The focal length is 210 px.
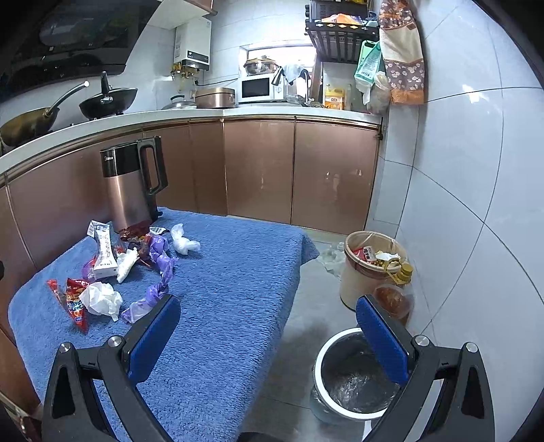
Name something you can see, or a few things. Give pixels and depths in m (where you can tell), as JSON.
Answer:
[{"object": "tan bin", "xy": [370, 268], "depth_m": 0.664}, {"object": "white-rimmed bin", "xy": [354, 377], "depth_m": 0.474}, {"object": "red wrapper", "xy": [73, 304]}, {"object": "oil bottle", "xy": [396, 292], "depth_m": 0.608}]

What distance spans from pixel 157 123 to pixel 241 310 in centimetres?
81.4

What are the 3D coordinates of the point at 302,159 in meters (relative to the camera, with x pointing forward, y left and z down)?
(1.083, -0.184, -0.420)

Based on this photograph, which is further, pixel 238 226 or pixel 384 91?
pixel 384 91

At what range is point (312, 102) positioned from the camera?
116.9 cm

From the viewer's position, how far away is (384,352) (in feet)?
0.230

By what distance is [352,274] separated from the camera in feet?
2.511

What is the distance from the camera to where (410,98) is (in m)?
0.514

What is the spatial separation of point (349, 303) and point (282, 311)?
0.639m

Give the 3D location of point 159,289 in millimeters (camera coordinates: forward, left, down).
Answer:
(274, 162, 80)

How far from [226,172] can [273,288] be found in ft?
3.633

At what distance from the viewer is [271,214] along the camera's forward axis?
4.334 feet

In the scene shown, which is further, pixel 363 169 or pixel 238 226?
pixel 363 169

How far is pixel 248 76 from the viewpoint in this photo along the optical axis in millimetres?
1369

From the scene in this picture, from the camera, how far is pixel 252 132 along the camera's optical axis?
109.7cm

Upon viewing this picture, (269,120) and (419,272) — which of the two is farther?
(269,120)

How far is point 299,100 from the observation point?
1300 millimetres

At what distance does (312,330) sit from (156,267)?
25.23 inches
